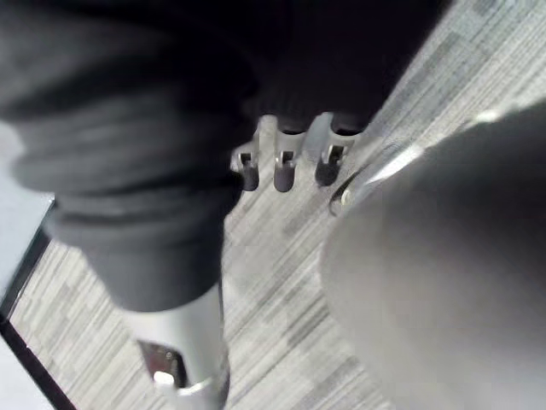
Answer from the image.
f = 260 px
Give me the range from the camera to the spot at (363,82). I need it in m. Estimated at 0.074 meters.
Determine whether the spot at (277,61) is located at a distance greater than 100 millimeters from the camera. no
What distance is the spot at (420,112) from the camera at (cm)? Maybe 52.1 centimeters.
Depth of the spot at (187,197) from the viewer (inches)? Maybe 2.0 inches.
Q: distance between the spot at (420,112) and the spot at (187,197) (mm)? The distance is about 606 millimeters.
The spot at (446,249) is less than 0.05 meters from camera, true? no
